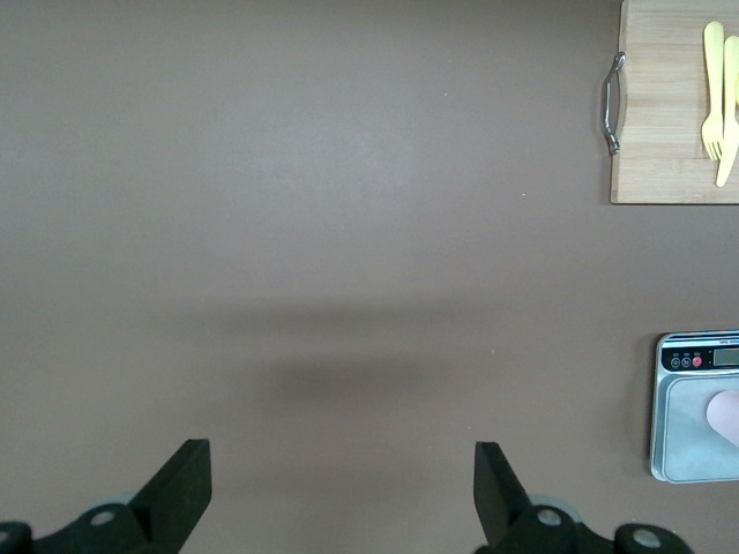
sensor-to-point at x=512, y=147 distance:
21 inches
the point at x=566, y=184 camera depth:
22 inches
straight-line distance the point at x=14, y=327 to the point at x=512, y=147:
25 inches
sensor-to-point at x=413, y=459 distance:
23 inches
